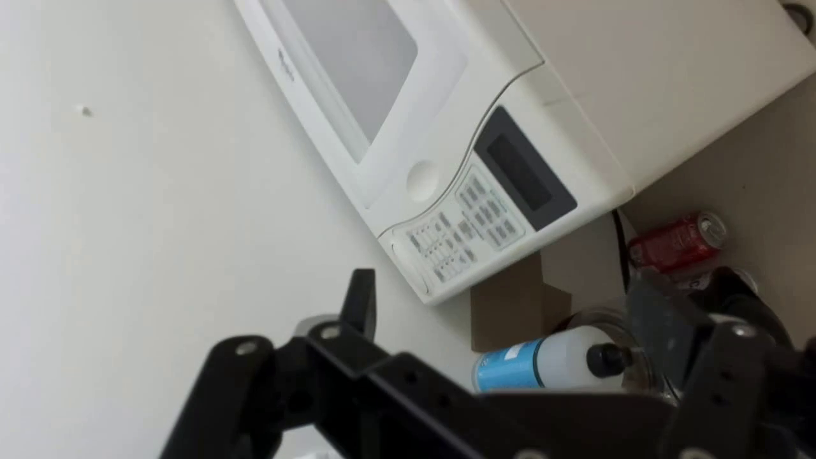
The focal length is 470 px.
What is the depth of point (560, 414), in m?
0.089
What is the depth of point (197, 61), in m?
0.547
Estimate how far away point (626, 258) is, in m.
0.695
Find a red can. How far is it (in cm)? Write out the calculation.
Position in the image: (669, 246)
Edges: (671, 222), (685, 265)
Span in pixels = √((685 - 671)² + (265 - 222)²) = 45 px
Physical span ≈ 5.9 cm
Distance = focal length × physical span / span in pixels = 470 × 5.9 / 45 = 61.6 cm
